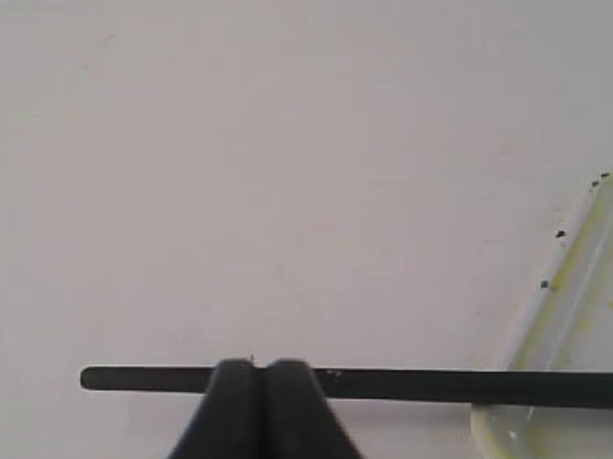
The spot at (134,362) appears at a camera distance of 0.34 m.
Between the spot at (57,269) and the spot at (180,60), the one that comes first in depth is the spot at (57,269).
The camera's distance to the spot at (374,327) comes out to 0.35 m.
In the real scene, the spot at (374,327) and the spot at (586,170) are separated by 0.15 m, point to point.
